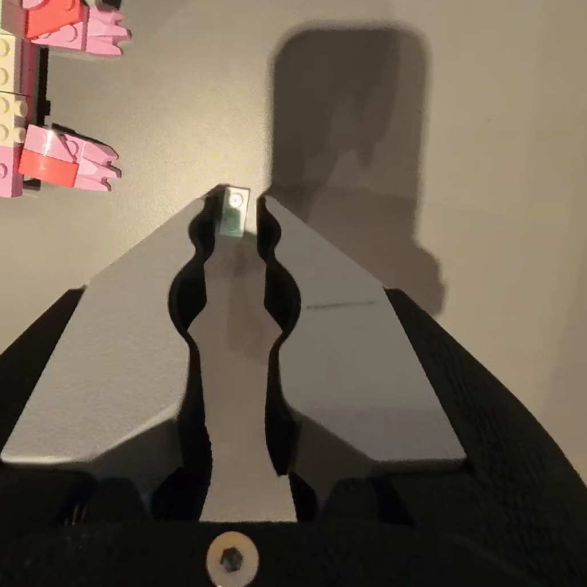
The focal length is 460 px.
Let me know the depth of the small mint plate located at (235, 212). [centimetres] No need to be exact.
15 centimetres
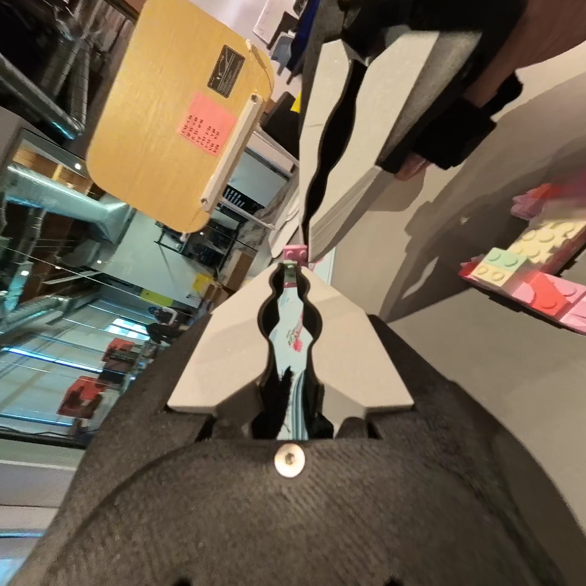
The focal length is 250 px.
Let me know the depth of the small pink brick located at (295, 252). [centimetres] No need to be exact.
15 centimetres
